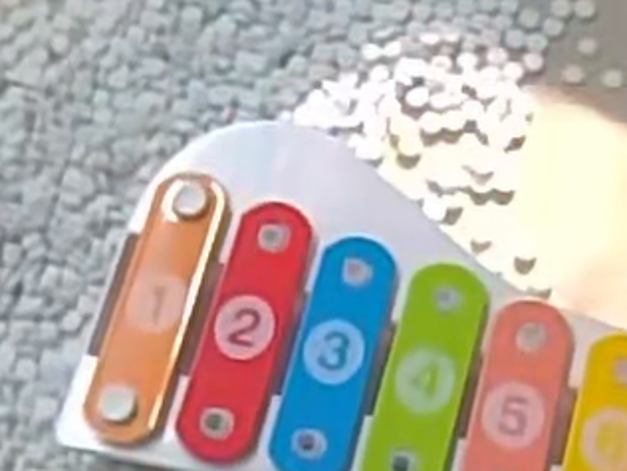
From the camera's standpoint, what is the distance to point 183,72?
452 millimetres

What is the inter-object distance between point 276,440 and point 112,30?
0.170 m

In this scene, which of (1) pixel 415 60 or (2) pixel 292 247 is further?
(1) pixel 415 60

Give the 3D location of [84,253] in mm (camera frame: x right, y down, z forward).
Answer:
(-75, 6, 429)

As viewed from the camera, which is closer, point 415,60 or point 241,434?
point 241,434

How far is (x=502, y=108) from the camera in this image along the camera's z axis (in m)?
0.445

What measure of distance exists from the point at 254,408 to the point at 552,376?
3.39 inches

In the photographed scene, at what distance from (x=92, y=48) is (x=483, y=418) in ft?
0.636

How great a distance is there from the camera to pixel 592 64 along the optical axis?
1.483ft

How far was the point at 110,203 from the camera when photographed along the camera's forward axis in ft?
1.431

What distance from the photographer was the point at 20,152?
440mm

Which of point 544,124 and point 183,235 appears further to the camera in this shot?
point 544,124

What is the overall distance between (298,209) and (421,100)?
0.246 feet

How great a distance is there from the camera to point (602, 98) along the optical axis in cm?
44.7

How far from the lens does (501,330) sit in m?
0.379

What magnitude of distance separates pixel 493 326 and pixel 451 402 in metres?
0.027

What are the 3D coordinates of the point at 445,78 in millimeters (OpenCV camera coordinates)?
(45, -54, 450)

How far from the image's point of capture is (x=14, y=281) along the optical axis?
1.390ft

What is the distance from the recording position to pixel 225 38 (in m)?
0.456

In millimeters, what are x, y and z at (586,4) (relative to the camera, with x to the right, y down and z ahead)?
(96, -81, 462)

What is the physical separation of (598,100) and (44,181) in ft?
0.621
